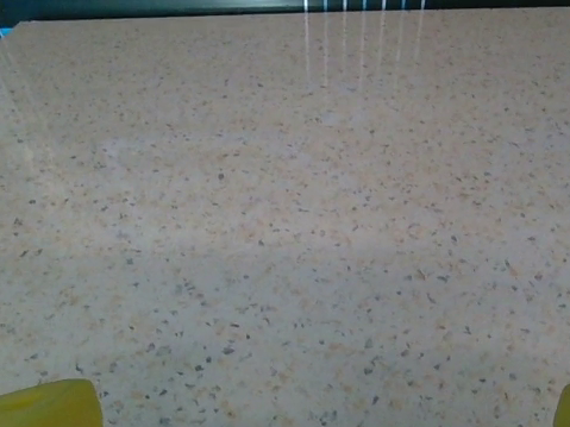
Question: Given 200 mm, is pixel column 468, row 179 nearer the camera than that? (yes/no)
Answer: No

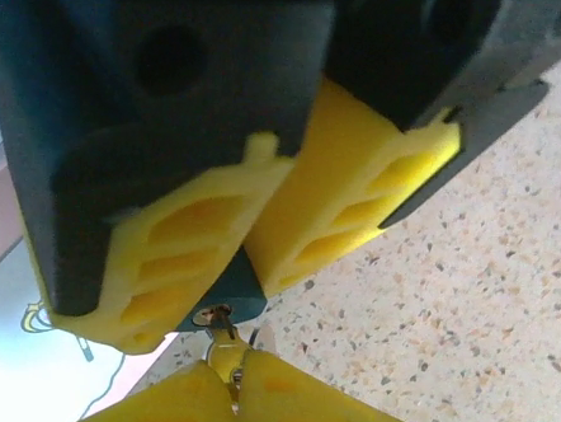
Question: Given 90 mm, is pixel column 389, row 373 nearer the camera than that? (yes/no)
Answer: No

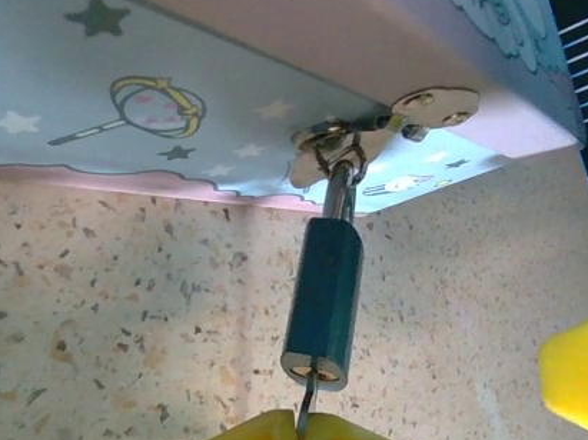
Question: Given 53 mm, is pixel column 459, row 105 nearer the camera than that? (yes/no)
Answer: No

